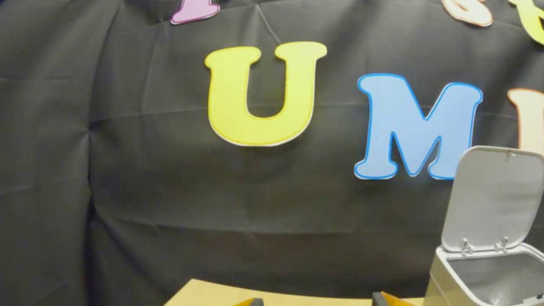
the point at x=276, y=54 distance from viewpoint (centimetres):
74
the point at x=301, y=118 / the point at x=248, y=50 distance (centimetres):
30
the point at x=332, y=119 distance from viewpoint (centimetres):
71
